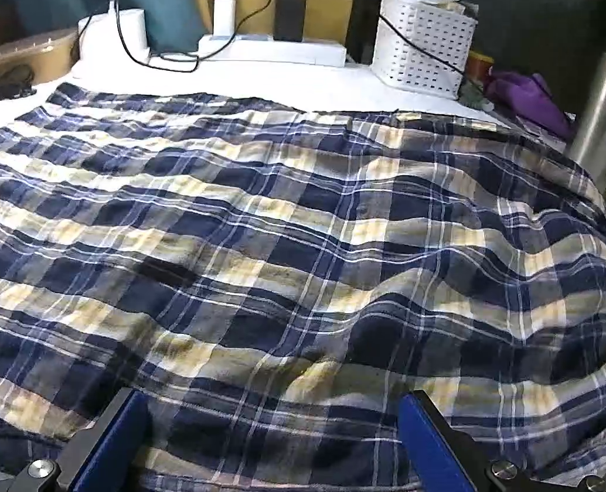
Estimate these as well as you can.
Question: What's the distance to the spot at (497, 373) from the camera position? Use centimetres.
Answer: about 11.5 centimeters

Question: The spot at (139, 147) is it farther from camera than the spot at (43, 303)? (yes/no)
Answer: yes

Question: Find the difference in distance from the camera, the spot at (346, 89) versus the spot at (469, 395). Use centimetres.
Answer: about 24.9 centimeters

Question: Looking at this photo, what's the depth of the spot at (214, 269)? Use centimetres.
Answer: about 14.1 centimeters

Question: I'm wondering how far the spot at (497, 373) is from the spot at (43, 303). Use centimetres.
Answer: about 18.2 centimeters

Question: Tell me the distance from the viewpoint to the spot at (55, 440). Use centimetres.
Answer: about 8.0 centimeters

